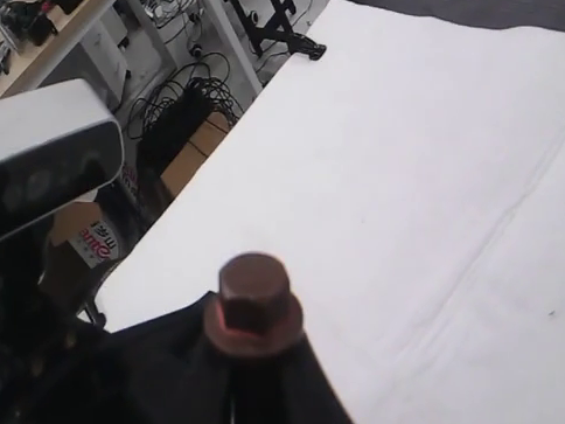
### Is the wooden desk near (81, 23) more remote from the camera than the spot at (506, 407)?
Yes

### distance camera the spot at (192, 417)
Around 9.1 cm

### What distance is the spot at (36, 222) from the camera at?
Around 17.4 cm

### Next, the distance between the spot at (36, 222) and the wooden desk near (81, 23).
Around 129.0 cm

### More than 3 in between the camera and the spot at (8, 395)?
Yes

